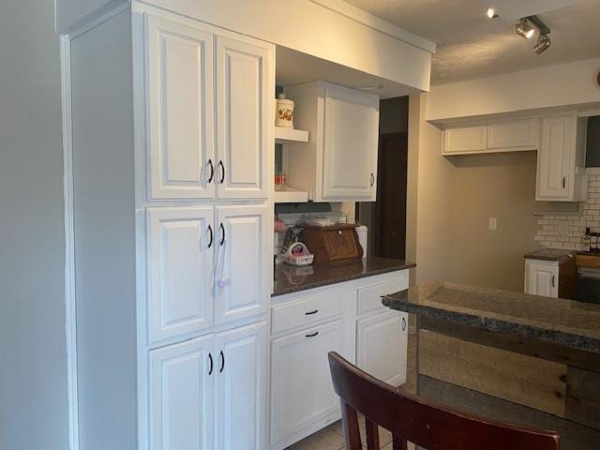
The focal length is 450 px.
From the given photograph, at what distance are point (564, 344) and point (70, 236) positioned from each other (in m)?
1.94

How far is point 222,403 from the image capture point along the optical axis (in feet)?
6.60

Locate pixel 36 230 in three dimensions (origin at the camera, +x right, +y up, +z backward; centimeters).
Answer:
(-114, -2, -195)

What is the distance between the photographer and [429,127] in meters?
4.43

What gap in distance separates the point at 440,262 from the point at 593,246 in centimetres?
138

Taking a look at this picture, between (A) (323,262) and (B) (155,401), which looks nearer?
(B) (155,401)

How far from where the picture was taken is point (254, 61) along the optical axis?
2.05 m

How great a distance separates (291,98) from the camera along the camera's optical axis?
9.69ft

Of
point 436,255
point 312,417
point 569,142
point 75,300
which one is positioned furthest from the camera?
point 436,255

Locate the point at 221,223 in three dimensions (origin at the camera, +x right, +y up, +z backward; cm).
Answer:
(-34, 1, -197)

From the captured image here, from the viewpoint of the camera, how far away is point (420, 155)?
14.1ft

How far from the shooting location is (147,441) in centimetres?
176

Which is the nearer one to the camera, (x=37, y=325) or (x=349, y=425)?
(x=349, y=425)

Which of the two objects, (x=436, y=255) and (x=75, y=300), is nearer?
(x=75, y=300)

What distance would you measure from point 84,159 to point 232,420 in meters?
1.33

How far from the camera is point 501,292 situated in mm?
1414

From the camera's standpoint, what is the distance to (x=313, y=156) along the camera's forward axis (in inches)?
111

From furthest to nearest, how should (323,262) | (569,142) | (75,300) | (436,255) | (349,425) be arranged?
(436,255), (569,142), (323,262), (75,300), (349,425)

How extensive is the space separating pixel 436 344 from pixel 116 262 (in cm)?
124

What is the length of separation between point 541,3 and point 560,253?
258 centimetres

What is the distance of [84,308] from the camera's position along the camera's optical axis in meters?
2.01

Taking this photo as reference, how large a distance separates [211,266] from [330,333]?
95 centimetres

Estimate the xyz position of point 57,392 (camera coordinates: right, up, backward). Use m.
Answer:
(-1.10, -0.76, -2.06)
